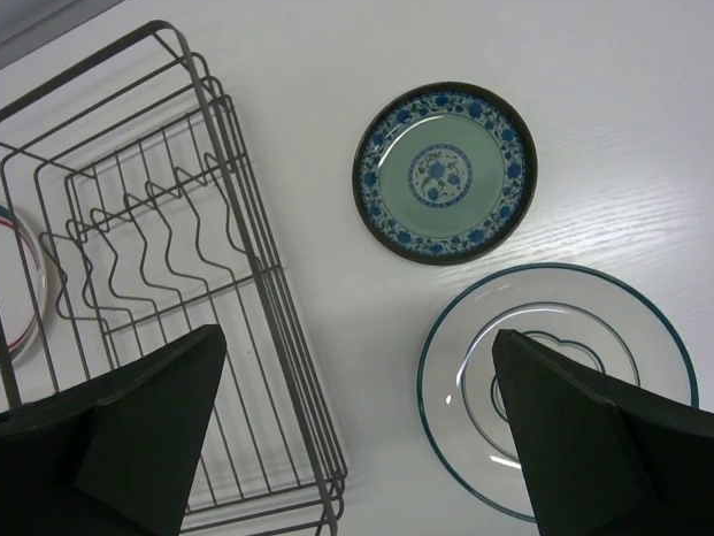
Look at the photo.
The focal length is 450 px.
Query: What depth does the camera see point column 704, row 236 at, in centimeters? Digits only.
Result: 32.7
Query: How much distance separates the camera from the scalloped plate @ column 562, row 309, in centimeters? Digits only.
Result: 35.0
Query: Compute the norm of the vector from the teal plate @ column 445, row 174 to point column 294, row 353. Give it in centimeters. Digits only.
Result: 20.7
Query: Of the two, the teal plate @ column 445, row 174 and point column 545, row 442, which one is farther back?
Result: teal plate @ column 445, row 174
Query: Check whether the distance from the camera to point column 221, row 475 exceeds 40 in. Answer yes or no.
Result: no
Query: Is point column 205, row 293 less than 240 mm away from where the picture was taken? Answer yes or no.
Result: no
